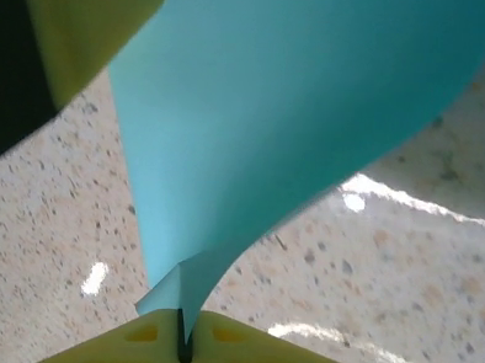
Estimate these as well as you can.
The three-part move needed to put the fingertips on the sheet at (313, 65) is 2.7 centimeters right, 4.4 centimeters up and 3.3 centimeters forward.
